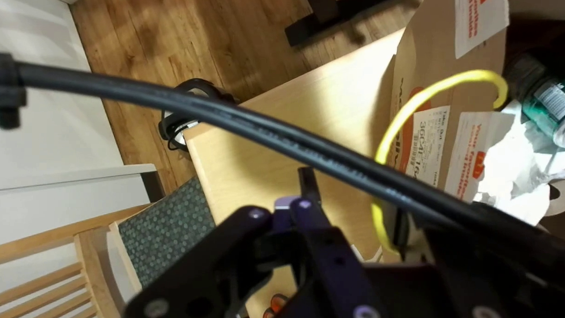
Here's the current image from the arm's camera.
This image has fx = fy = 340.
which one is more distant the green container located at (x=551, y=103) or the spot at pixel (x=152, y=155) The spot at pixel (x=152, y=155), it's more distant.
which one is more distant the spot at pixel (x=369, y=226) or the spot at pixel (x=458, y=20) The spot at pixel (x=369, y=226), it's more distant.
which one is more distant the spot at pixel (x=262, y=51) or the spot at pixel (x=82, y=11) The spot at pixel (x=82, y=11), it's more distant.
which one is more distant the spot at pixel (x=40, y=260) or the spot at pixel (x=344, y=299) The spot at pixel (x=40, y=260), it's more distant.
